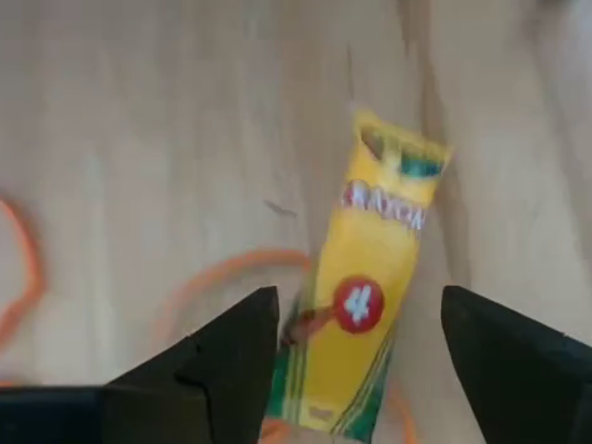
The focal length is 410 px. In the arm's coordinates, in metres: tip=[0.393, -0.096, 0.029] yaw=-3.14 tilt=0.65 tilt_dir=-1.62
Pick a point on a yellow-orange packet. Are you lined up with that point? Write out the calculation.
Yellow-orange packet: pixel (368, 270)
Where the gripper would land, going straight down: (362, 298)
Gap right in the picture ≈ 0.001 m
Gap up in the picture ≈ 0.007 m
Picture right, in the arm's axes = (cos(yaw), sin(yaw)) = (cos(-3.14), sin(-3.14)) = (-1.000, -0.002)
Picture up, in the arm's axes = (-sin(yaw), cos(yaw)) = (0.002, -1.000)
Move = gap right × picture right + gap up × picture up = 0.001 × (-1.000, -0.002) + 0.007 × (0.002, -1.000) = (-0.001, -0.007) m
Goal = tip + move = (0.393, -0.096) + (-0.001, -0.007) = (0.392, -0.103) m
Length of the move = √((-0.001)² + (-0.007)²) = 0.007 m
Lined up (within 0.02 m)? 0.007 < 0.02, so yes
